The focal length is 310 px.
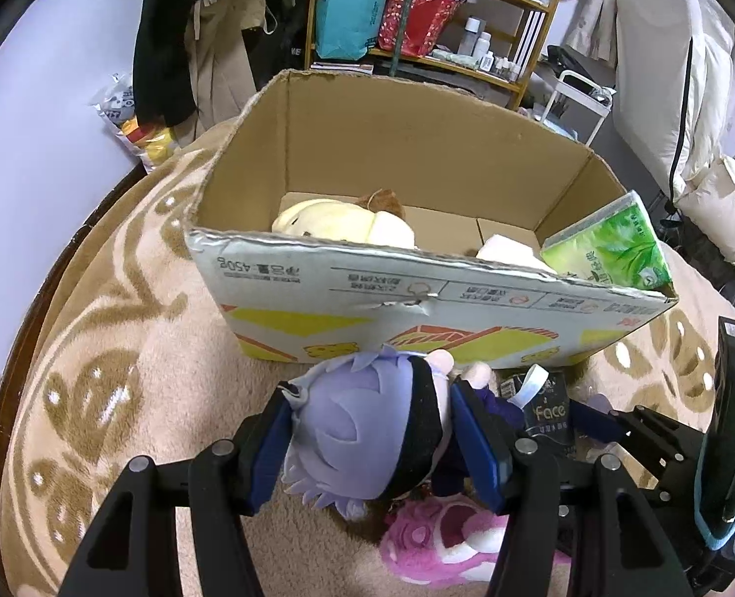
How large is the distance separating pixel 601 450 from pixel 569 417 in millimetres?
54

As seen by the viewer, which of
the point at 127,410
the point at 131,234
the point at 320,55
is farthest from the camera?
the point at 320,55

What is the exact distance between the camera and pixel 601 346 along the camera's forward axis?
0.167 metres

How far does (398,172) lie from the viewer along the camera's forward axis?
0.722ft

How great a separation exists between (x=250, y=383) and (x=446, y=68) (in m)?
0.992

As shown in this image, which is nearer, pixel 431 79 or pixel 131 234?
pixel 131 234

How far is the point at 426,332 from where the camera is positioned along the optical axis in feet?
0.425

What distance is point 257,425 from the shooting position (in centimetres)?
8.7

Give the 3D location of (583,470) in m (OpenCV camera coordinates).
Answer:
(0.062, 0.049, 0.061)

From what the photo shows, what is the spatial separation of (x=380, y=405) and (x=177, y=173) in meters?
0.356

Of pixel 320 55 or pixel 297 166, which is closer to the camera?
pixel 297 166

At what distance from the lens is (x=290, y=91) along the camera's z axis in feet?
0.513

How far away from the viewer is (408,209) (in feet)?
0.818

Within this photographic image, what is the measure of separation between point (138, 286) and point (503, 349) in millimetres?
268

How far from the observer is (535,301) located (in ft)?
0.340

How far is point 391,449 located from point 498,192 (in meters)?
0.222

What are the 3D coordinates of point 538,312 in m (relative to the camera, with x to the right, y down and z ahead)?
(0.070, 0.005, 0.112)

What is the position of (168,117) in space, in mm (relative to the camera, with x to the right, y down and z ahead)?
(-585, -536, 635)

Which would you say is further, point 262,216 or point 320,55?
point 320,55

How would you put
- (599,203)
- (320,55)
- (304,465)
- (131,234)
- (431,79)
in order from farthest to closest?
(431,79), (320,55), (131,234), (599,203), (304,465)

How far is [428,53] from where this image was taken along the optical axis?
2.340 feet

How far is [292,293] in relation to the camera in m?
0.099

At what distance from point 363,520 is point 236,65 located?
40.98 inches
